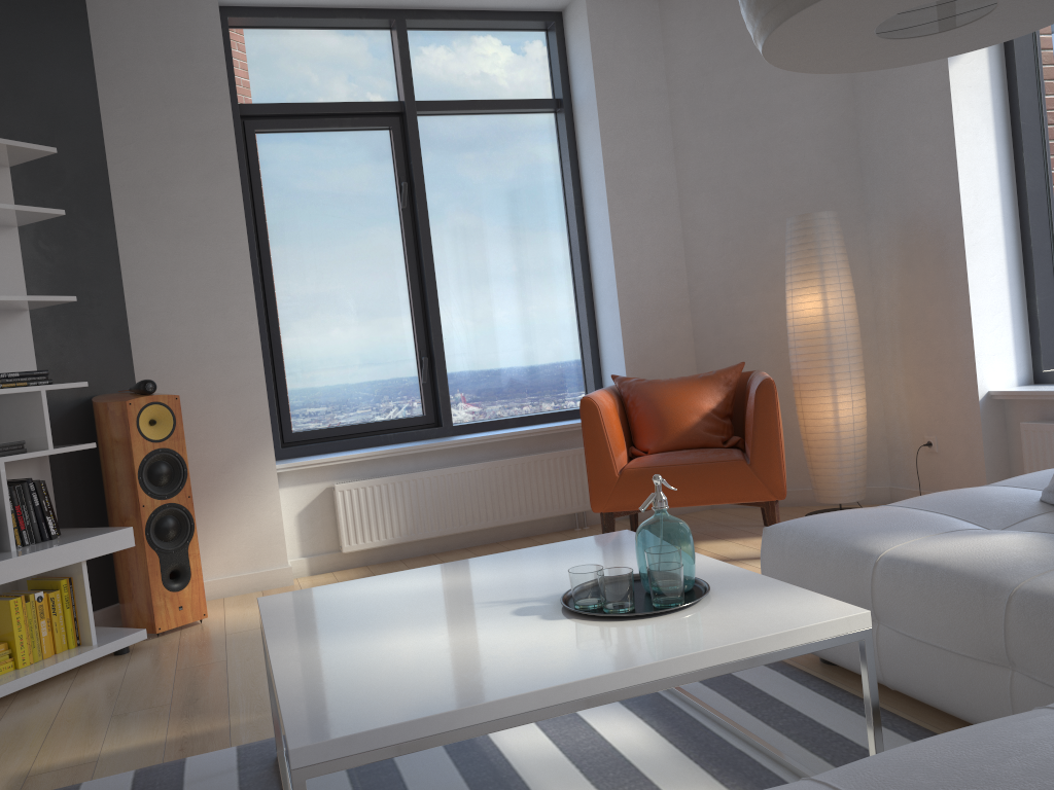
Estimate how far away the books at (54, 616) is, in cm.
353.4
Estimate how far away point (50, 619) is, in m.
3.477
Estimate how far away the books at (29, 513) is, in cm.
356.1
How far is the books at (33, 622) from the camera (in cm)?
346.1
